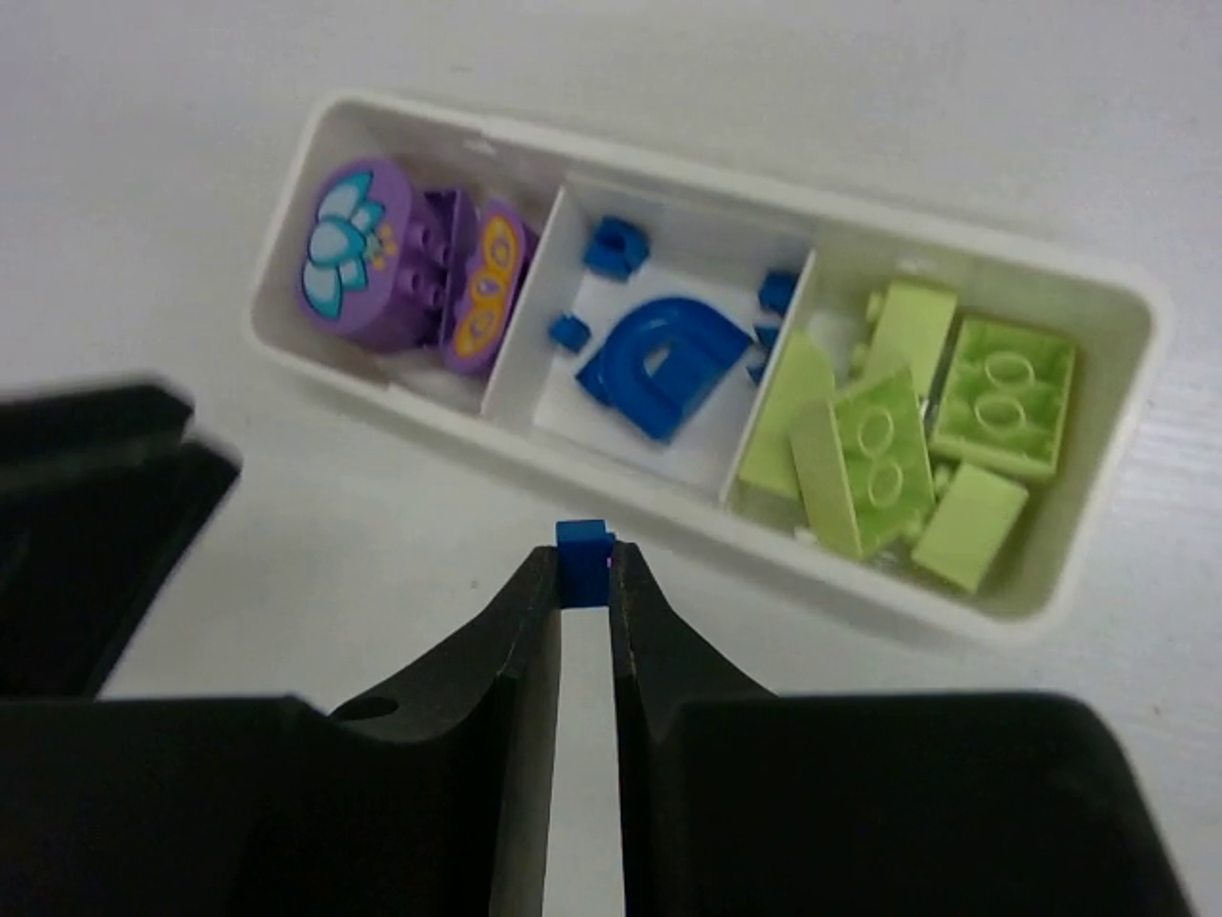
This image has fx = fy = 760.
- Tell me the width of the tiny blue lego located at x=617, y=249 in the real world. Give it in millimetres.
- 19 millimetres
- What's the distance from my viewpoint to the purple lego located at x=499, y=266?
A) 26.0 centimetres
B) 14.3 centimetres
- A
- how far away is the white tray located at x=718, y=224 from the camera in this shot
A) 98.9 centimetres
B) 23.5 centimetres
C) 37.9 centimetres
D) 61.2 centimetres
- B
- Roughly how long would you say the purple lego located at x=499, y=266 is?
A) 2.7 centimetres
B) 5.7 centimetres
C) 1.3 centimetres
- B
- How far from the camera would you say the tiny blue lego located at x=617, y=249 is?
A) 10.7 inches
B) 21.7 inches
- A
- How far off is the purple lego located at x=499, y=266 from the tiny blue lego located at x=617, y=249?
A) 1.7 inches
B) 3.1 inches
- A
